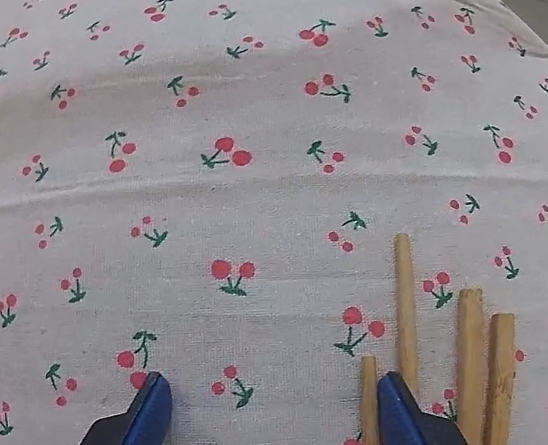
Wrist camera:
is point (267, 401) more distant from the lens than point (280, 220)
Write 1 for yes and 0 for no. 0
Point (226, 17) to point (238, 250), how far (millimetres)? about 107 mm
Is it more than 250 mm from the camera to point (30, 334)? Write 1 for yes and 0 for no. 0
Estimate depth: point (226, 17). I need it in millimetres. about 167 mm
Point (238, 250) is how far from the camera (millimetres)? about 132 mm
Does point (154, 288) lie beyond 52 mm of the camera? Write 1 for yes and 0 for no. 1
